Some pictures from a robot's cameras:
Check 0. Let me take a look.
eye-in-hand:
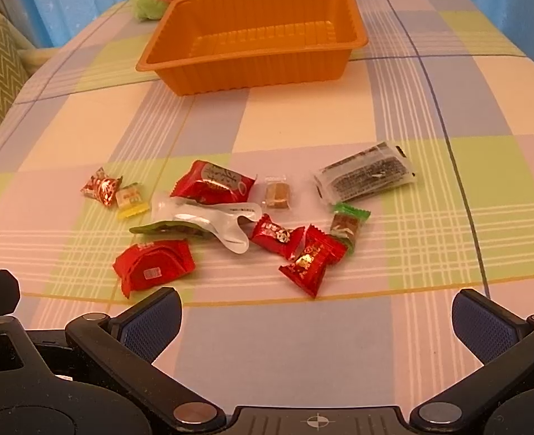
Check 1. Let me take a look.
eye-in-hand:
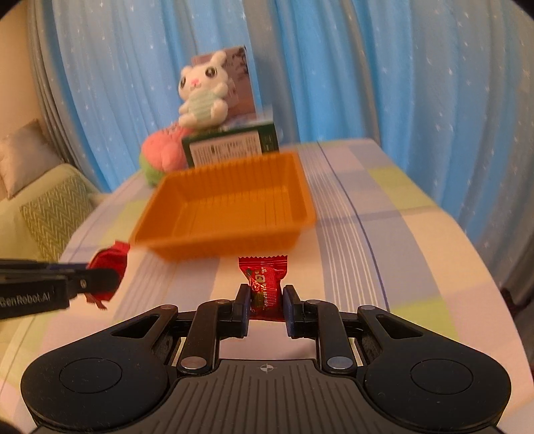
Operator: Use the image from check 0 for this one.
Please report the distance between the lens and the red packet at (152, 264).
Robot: about 31.7 cm
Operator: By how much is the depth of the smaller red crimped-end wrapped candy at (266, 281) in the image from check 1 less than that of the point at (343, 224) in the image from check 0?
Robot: 18.2 cm
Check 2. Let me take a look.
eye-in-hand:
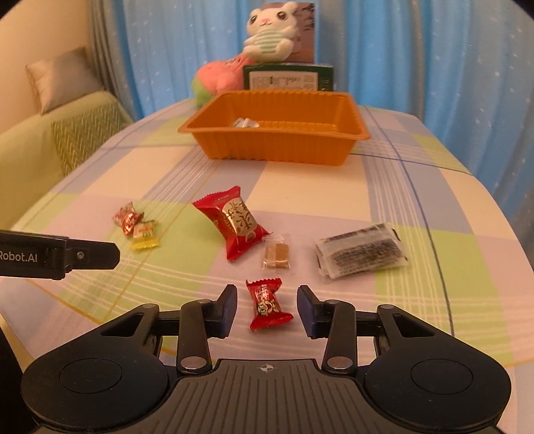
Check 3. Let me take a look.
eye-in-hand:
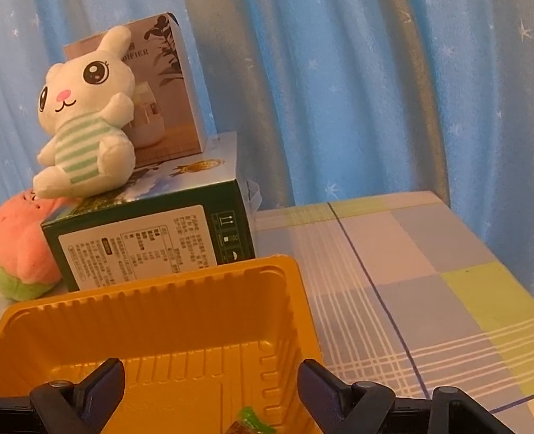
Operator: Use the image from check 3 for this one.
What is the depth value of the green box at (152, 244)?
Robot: about 34.1 cm
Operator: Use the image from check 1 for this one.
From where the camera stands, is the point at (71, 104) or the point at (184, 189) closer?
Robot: the point at (184, 189)
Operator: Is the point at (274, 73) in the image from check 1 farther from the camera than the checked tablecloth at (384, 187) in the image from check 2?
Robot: yes
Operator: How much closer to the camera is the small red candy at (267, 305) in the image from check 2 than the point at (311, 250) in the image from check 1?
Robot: 18.0 cm
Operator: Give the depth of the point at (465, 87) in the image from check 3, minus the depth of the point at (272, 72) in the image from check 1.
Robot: -8.5 cm
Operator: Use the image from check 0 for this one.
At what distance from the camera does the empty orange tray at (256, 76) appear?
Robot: about 47.9 cm
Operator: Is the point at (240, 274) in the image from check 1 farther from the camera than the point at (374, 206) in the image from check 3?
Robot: no
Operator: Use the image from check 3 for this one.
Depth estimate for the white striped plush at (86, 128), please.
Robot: about 33.4 cm
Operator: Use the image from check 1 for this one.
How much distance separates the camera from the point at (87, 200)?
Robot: about 110.1 cm
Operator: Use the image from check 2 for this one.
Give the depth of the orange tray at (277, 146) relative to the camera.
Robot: about 34.0 cm
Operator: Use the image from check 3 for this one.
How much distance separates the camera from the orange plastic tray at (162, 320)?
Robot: about 29.3 cm
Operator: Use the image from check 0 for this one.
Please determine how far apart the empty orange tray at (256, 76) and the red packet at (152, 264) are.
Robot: about 27.2 cm
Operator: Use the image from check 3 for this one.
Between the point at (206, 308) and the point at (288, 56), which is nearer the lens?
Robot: the point at (206, 308)
